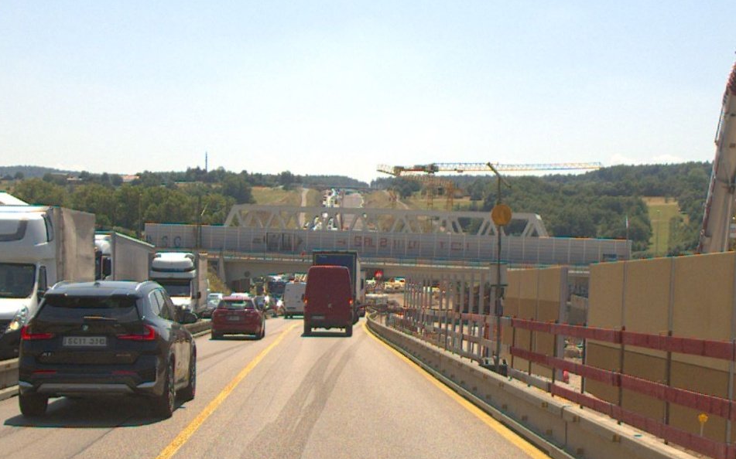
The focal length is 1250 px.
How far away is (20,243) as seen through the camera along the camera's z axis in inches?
1039

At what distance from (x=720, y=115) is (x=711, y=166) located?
5.89ft

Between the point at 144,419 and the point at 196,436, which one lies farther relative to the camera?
the point at 144,419

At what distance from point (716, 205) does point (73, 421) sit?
1396 inches

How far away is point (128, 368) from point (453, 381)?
28.1 feet

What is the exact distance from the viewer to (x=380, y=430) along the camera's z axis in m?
14.1

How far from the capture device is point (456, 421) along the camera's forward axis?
1525 cm

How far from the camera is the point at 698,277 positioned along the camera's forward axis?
97.4 feet

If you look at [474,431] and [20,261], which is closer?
[474,431]

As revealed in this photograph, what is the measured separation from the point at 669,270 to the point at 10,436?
872 inches

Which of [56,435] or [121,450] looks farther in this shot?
[56,435]

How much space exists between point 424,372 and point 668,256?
976cm

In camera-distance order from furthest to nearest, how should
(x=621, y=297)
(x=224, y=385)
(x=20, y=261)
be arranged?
(x=621, y=297) → (x=20, y=261) → (x=224, y=385)

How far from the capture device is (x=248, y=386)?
68.1 feet

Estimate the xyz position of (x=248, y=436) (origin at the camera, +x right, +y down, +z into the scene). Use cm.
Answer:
(-128, 212, 1332)

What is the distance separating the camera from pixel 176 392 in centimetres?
1711

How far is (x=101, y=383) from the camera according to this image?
13.8m

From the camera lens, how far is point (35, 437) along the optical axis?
12971mm

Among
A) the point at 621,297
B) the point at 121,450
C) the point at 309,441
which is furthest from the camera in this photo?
the point at 621,297

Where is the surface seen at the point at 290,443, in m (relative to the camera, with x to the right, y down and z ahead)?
(-0.79, 2.09, 12.68)

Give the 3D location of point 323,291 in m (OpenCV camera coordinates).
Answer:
(-1.76, 2.33, 48.53)

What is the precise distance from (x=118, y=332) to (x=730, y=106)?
34822 millimetres

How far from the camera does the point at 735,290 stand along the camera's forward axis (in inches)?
1056
